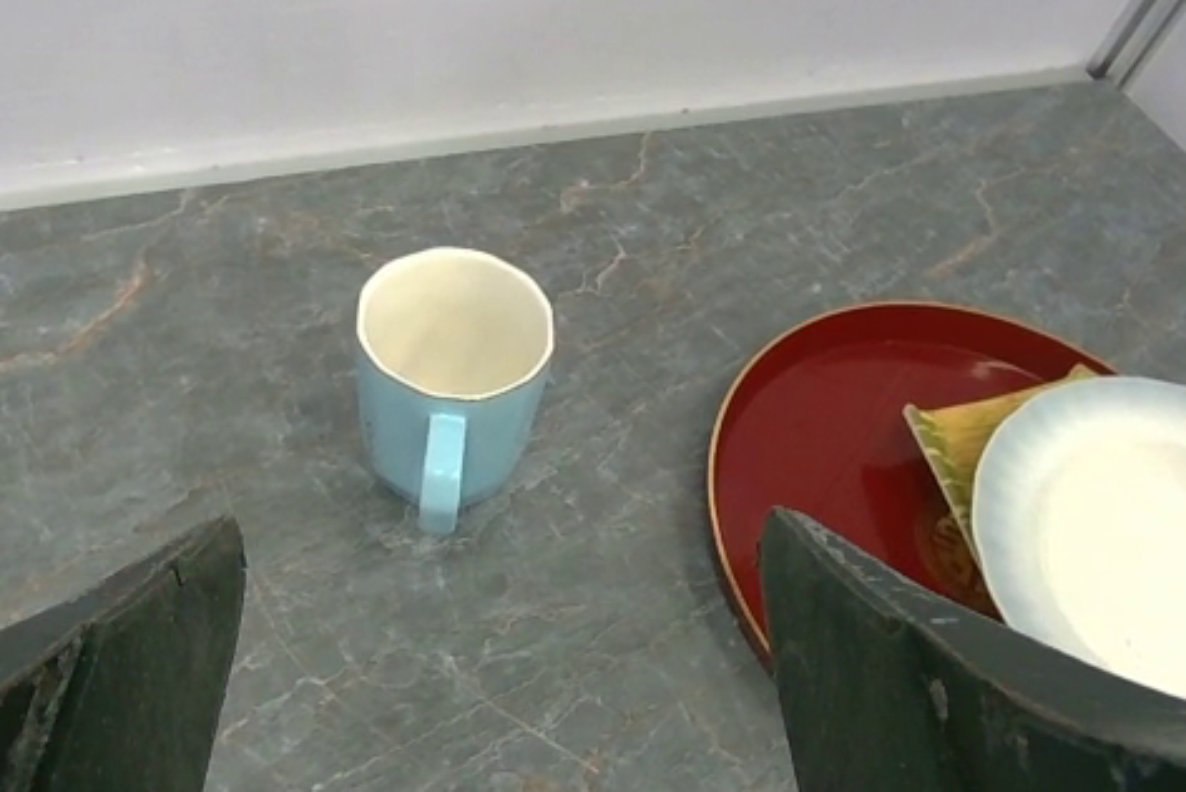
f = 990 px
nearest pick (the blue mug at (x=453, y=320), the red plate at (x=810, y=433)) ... The blue mug
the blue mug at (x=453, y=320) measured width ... 8 centimetres
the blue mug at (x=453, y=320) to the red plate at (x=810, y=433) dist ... 21 centimetres
